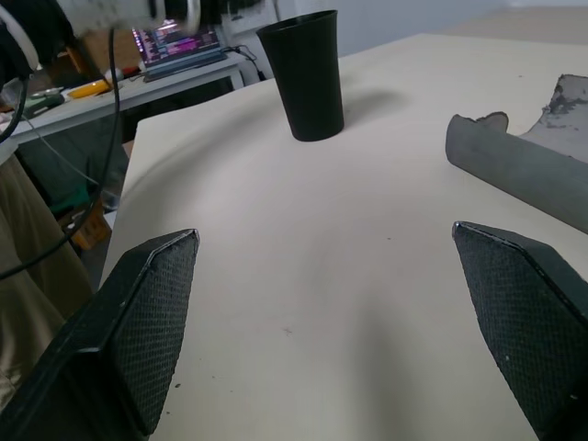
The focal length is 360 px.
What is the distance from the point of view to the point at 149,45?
137.2 cm

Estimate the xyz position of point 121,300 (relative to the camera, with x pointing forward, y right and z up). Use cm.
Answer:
(6.2, -2.9, -1.4)

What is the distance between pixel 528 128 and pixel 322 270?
0.24m

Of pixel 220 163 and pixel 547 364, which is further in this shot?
pixel 220 163

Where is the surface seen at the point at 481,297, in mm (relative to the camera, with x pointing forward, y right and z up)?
(88, 46, -19)

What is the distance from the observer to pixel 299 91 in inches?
15.05

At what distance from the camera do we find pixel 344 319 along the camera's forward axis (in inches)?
7.76

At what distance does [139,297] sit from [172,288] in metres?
0.01

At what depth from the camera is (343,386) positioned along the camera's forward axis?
16.5cm

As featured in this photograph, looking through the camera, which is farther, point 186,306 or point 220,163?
point 220,163

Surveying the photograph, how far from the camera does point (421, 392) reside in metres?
0.15

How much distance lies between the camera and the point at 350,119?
44.5 cm

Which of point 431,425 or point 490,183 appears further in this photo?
point 490,183

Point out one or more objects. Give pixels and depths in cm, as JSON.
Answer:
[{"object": "cup", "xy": [308, 73], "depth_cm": 36.8}]

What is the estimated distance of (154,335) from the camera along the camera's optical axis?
0.07 meters

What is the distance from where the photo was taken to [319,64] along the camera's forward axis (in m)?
0.37

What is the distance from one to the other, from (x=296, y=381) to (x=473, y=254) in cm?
11.6

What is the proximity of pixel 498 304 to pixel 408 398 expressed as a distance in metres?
0.09
